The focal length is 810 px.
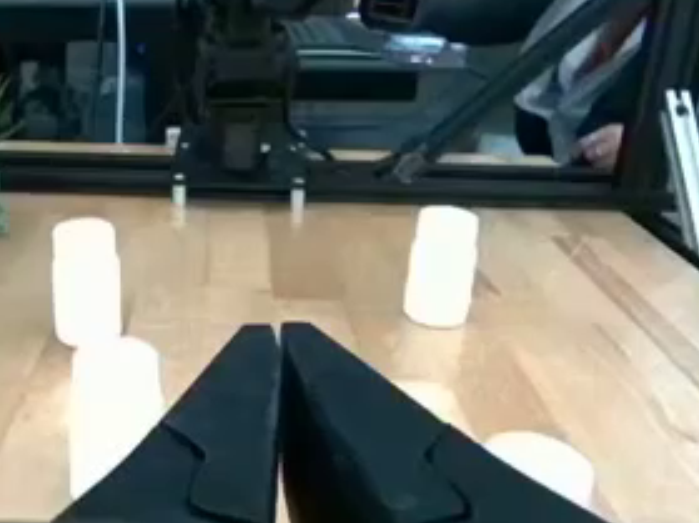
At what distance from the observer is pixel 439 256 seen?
0.517 meters

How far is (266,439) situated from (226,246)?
21.92 inches

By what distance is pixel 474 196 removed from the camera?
0.759 m

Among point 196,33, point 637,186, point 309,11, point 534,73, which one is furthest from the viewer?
point 637,186

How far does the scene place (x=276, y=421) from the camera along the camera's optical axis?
0.083 metres

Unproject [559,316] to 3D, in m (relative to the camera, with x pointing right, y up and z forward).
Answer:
(0.132, -0.035, 0.569)

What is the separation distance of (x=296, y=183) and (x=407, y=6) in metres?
0.196

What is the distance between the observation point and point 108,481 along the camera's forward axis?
6.3cm

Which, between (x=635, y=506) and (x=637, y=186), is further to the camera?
(x=637, y=186)

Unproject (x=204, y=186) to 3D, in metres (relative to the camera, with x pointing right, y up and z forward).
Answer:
(-0.129, 0.066, 0.710)

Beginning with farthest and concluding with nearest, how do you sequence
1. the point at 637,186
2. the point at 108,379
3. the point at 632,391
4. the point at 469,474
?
the point at 637,186 > the point at 632,391 > the point at 108,379 > the point at 469,474

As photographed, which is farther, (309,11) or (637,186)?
(637,186)

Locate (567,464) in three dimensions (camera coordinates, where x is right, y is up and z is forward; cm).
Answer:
(7.0, -6.7, 29.4)

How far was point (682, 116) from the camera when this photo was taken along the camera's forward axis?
738 millimetres

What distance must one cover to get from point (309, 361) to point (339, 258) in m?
0.530

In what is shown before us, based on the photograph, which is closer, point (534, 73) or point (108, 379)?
point (108, 379)

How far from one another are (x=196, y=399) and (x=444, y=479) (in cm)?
2.5

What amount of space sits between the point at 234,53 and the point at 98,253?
291mm

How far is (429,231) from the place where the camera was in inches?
20.42

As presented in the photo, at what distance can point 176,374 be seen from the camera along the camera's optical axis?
0.446m

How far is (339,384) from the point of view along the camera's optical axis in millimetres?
87

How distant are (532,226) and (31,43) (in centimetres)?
67.1

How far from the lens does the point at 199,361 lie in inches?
18.26
